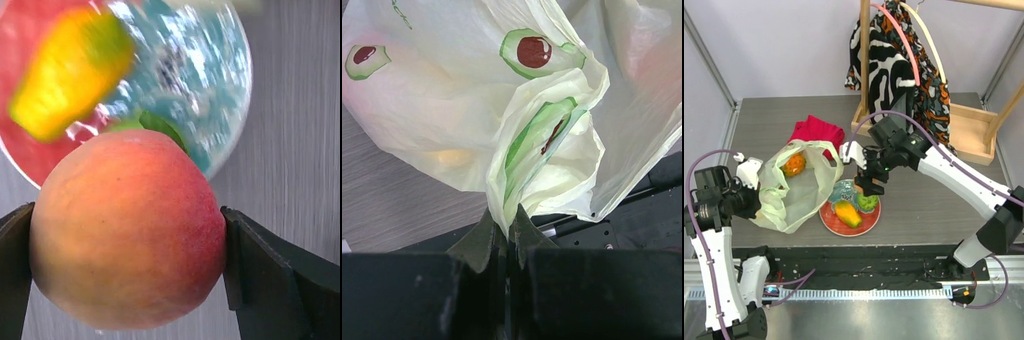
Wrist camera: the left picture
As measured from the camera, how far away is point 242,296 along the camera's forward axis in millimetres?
122

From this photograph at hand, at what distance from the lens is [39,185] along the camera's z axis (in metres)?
0.295

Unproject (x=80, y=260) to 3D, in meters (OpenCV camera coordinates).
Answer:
(-0.027, 0.027, 0.106)

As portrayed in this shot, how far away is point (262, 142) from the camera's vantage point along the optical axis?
0.333m

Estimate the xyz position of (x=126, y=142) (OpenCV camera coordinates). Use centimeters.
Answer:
(-1.5, -0.9, 12.4)

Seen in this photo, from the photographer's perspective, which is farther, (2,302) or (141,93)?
(141,93)

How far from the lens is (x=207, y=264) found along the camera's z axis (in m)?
0.118

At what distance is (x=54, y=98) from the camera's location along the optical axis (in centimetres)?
24.6

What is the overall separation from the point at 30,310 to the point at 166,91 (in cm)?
25.1

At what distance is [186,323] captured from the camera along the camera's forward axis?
0.366m

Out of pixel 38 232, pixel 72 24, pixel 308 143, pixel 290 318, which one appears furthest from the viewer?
pixel 308 143

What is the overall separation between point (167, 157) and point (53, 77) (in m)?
0.152

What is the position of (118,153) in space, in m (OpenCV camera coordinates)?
(-0.017, -0.005, 0.119)

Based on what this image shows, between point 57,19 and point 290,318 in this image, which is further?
point 57,19

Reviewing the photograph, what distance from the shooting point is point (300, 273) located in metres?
0.083

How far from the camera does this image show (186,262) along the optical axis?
0.112 m

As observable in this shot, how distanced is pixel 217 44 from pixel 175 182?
206 mm

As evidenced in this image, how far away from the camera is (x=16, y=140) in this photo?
0.948ft

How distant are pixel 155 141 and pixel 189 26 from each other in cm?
19.6

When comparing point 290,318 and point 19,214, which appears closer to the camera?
point 290,318

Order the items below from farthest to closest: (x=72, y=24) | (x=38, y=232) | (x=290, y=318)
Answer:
(x=72, y=24)
(x=38, y=232)
(x=290, y=318)

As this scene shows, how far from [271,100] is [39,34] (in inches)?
7.99

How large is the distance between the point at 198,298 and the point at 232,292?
22 mm
